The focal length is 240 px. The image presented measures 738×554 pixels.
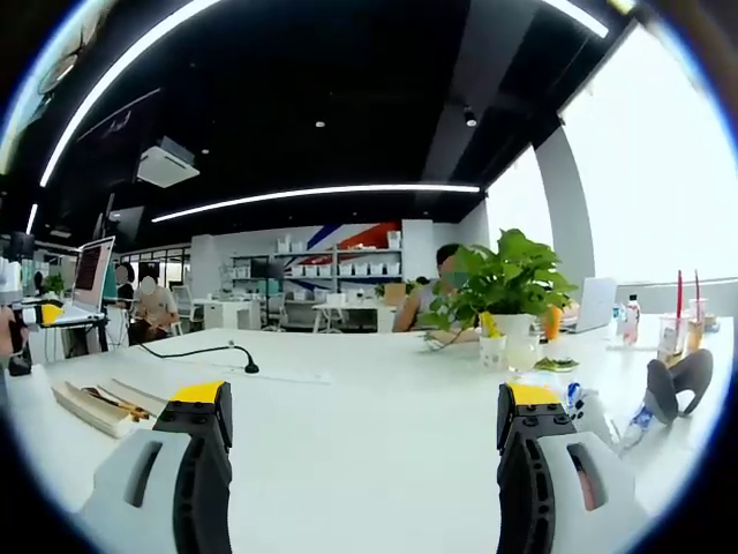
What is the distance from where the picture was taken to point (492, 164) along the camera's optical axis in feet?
10.023

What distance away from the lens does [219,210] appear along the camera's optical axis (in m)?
4.538

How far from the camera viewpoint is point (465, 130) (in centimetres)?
237.0

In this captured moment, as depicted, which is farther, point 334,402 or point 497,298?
point 497,298

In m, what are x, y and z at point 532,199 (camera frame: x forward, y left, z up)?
(2.431, -2.091, 0.981)

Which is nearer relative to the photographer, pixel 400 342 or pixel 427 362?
pixel 427 362

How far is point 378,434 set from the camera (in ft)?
0.935

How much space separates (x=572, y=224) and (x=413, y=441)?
256.0 cm

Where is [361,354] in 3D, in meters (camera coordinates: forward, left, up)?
(0.728, 0.015, -0.242)

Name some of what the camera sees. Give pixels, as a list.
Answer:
- case (89,406)

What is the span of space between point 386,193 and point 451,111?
2546mm

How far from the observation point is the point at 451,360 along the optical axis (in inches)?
24.31

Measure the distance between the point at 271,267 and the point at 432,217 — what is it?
144.50 inches

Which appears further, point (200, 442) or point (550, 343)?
point (550, 343)

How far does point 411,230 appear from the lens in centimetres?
522.3

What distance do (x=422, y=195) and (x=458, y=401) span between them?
465.6cm

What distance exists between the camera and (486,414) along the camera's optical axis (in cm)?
30.3

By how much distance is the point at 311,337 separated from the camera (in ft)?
3.351
